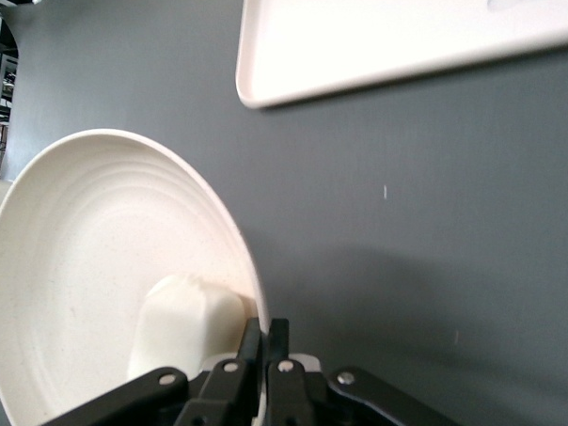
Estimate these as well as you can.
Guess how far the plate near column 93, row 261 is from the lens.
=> Looking through the camera, the plate near column 93, row 261 is about 21.8 centimeters away.
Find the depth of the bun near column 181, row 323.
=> Measured from the camera, the bun near column 181, row 323 is 16.9 centimeters away.
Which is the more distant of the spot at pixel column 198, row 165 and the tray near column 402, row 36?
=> Checking the spot at pixel column 198, row 165 against the tray near column 402, row 36, the farther from the camera turns out to be the spot at pixel column 198, row 165.
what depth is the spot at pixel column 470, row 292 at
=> The spot at pixel column 470, row 292 appears at a camera distance of 20.8 centimeters.
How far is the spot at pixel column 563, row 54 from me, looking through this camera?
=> The range from the camera to the spot at pixel column 563, row 54 is 19.3 centimeters.
